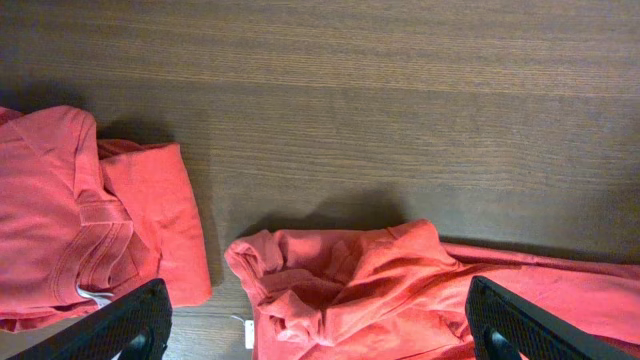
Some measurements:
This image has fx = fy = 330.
Q: Identify whether the cloth at pixel x=356, y=293 is left or right of the gripper in the image. Tell me briefly.
A: With respect to the fingers, the cloth at pixel x=356, y=293 is located on the right.
Q: Estimate how far from the lens the cloth at pixel x=356, y=293 is. Answer in centimeters. Tell me briefly.
A: The z-distance from the camera to the cloth at pixel x=356, y=293 is 30.6 cm.
